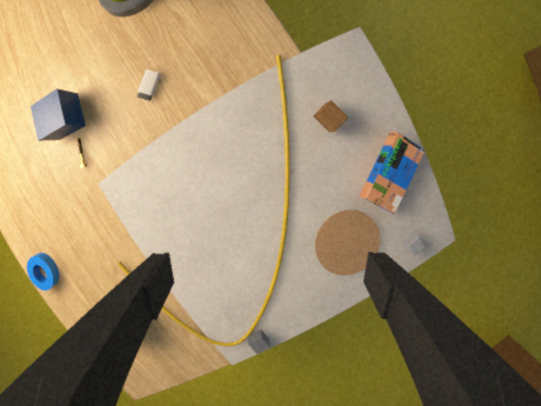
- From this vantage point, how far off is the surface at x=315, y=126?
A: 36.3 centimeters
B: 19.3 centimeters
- A
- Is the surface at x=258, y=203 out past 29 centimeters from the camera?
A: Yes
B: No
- A
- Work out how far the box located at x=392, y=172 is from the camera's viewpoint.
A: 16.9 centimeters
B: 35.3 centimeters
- B
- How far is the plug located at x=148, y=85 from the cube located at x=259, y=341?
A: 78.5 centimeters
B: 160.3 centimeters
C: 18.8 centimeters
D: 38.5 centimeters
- D
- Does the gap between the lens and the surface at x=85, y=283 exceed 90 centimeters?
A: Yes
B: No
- B
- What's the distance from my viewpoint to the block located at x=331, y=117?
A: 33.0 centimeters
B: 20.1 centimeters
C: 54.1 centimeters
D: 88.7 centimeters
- A
